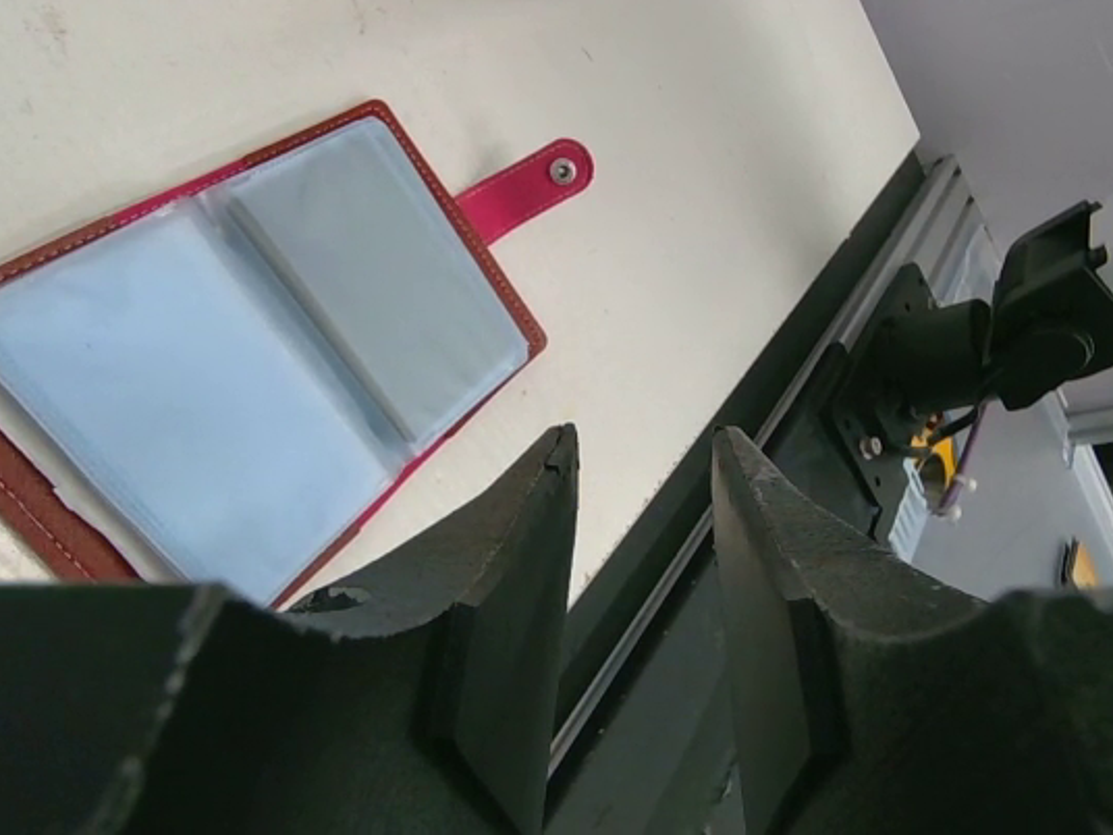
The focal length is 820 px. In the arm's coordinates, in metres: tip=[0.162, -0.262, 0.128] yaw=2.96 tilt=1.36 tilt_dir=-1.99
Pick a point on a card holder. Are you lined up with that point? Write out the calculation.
Card holder: pixel (246, 356)
Where the gripper would land if it went straight down: (334, 512)
Gap right in the picture ≈ -0.030 m
Gap up in the picture ≈ 0.037 m
Picture right, in the arm's axes = (cos(yaw), sin(yaw)) = (cos(2.96), sin(2.96)) = (-0.984, 0.181)
Picture up, in the arm's axes = (-sin(yaw), cos(yaw)) = (-0.181, -0.984)
Move = gap right · picture right + gap up · picture up = -0.030 · (-0.984, 0.181) + 0.037 · (-0.181, -0.984) = (0.023, -0.042) m
Target = tip + move = (0.162, -0.262) + (0.023, -0.042) = (0.185, -0.304) m
Length of the move = √(0.023² + (-0.042)²) = 0.048 m
Lined up (within 0.02 m)? 0.048 ≥ 0.02, so no
